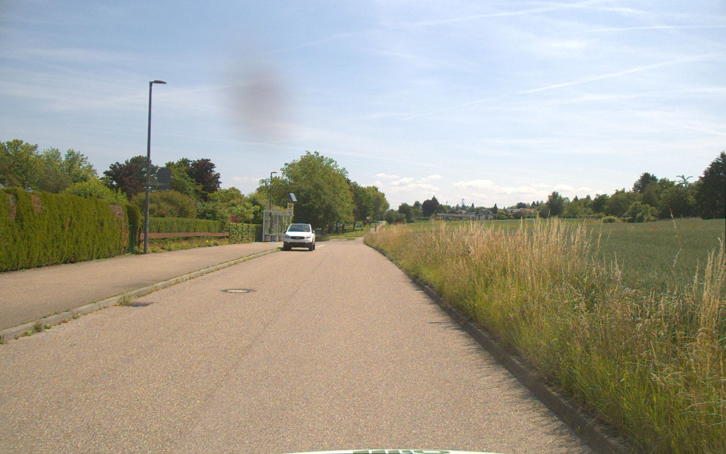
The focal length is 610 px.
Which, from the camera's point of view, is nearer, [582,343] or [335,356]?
[582,343]

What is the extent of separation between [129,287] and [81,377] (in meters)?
7.14

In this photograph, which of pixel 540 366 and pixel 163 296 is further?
pixel 163 296

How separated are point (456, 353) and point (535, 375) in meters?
1.59

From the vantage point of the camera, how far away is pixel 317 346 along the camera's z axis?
7.63 metres

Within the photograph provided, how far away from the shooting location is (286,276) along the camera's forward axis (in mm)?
17765

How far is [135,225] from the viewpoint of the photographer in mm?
22558

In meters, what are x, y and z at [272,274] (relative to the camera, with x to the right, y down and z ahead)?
(-2.93, 1.49, 18.47)

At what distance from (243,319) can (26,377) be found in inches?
162

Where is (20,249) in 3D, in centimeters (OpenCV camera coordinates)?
(-816, 59, 1431)

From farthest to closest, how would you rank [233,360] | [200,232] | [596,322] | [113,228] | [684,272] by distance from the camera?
[200,232] > [113,228] > [684,272] > [233,360] > [596,322]

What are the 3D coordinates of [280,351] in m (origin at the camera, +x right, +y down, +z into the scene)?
(-1.07, 1.48, 7.38)

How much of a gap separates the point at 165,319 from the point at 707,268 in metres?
8.23

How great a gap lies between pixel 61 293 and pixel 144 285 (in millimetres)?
1999

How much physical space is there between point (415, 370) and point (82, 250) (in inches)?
554

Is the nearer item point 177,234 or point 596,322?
point 596,322

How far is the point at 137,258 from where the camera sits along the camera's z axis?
2111 centimetres

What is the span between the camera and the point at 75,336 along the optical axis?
323 inches

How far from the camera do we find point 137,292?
40.6 ft

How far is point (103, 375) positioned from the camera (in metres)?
6.11

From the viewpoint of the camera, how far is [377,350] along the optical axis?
24.8 ft

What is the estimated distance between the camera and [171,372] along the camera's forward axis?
6342mm

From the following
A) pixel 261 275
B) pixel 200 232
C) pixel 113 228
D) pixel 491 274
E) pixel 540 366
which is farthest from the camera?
pixel 200 232
